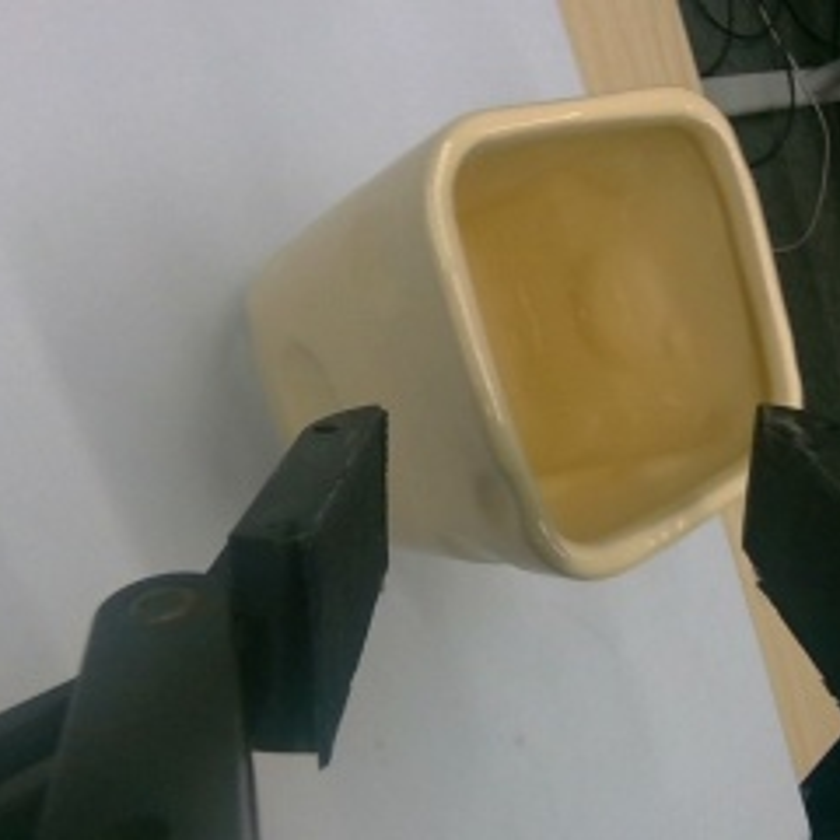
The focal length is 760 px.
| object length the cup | 119 millimeters. |
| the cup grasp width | 77 millimeters. |
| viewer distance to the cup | 212 millimeters. |
